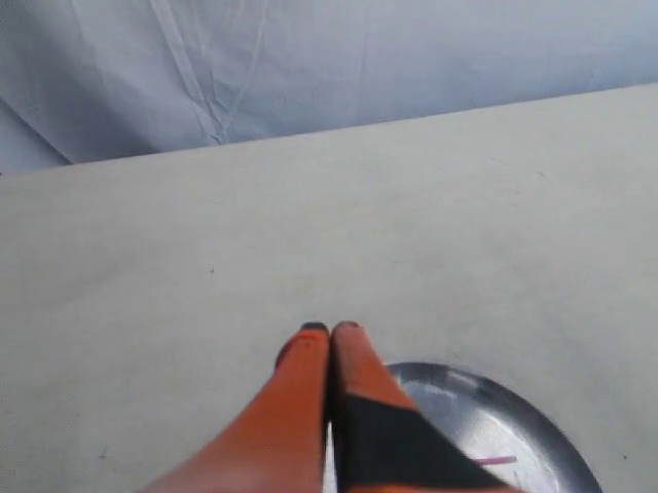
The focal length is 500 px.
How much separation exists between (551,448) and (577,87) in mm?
710

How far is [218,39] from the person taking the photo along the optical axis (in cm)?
74.5

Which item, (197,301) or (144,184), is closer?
(197,301)

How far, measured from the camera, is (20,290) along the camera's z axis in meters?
0.518

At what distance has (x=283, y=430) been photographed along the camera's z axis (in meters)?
0.073

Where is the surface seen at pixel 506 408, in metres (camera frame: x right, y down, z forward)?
(0.150, 0.156, 0.429)

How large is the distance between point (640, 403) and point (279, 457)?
1.560 feet

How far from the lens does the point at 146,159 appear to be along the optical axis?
0.683 metres

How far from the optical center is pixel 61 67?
0.719 meters

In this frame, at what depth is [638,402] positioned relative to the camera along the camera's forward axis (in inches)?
17.17

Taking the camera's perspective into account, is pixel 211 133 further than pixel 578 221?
Yes

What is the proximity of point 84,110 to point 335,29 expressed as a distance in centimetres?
39.9

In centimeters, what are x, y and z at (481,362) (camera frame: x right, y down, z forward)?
(14.3, 12.9, 47.2)

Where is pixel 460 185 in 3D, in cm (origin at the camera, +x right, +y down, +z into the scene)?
(17.4, -5.0, 66.5)

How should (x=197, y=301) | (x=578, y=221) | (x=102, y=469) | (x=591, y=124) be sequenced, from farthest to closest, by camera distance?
1. (x=591, y=124)
2. (x=578, y=221)
3. (x=197, y=301)
4. (x=102, y=469)

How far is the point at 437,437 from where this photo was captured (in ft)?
0.241

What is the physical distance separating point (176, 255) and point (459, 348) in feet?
1.029

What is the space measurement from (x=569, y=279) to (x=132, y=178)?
0.533 metres

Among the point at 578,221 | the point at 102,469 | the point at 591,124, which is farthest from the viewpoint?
the point at 591,124

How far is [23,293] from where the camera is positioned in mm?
515

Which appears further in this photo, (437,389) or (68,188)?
(68,188)

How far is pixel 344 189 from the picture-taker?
0.653m

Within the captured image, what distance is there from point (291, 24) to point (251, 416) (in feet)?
2.437
